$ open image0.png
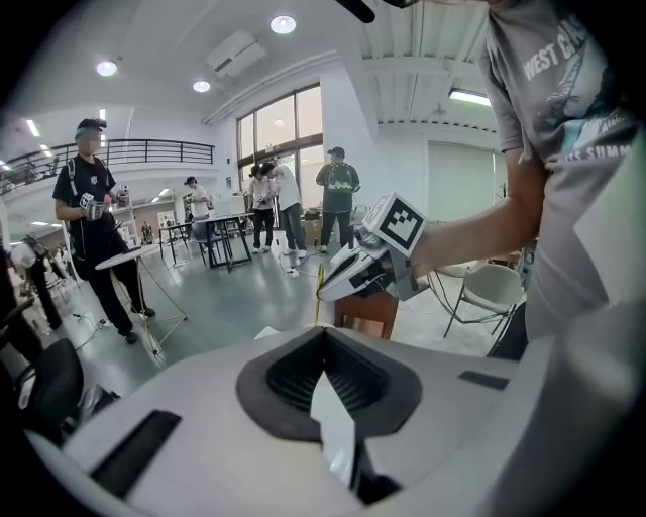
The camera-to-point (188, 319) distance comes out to 101.3 cm.
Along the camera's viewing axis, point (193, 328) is 92.6 cm out.
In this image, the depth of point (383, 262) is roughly 22.1 cm.
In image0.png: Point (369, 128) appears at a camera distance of 242.3 cm.
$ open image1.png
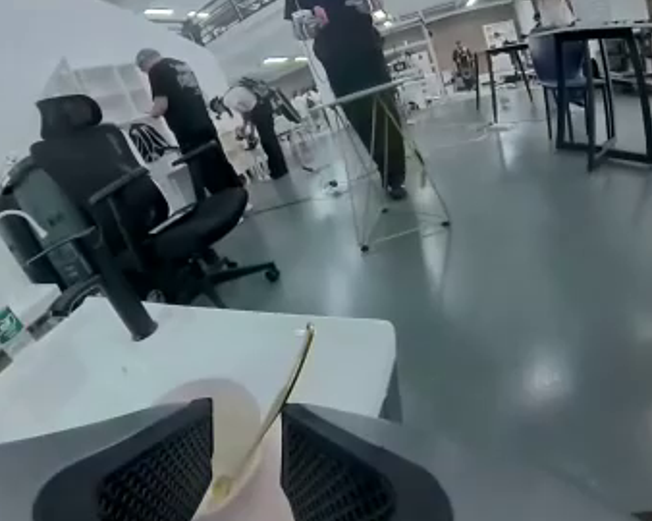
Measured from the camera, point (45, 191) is 89.5 cm away.
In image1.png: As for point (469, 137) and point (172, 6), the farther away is point (172, 6).
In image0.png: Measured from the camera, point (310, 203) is 425.1 cm away.
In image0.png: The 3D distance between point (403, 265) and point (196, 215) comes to 365.9 cm.
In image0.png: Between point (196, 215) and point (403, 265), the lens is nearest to point (403, 265).
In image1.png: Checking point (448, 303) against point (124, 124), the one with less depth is point (448, 303).
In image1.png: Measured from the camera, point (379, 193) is 195.4 cm away.
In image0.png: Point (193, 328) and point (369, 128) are 395.7 cm apart.
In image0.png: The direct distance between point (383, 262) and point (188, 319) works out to 158.3 cm.
